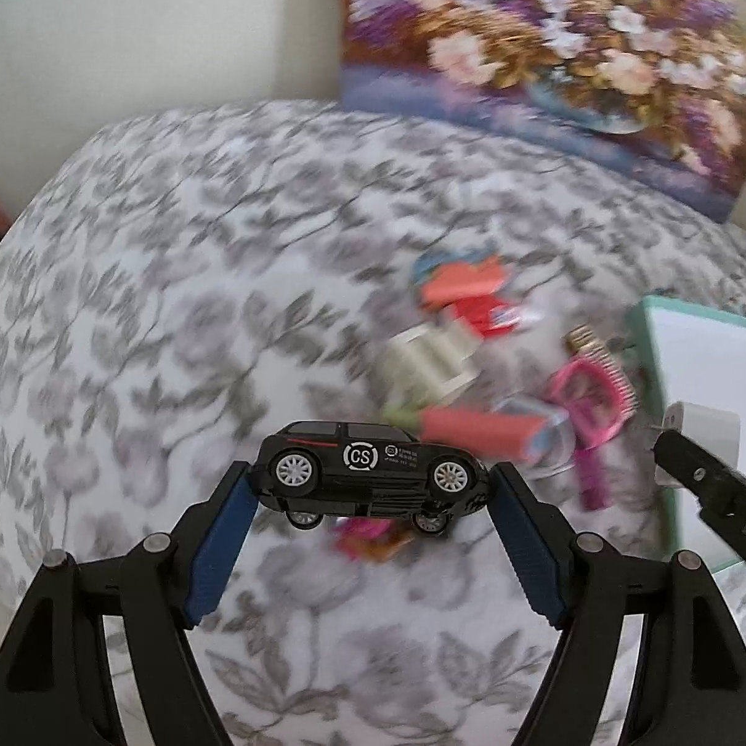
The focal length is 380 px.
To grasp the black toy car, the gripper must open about 27 mm.
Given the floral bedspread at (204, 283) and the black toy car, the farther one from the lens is the floral bedspread.
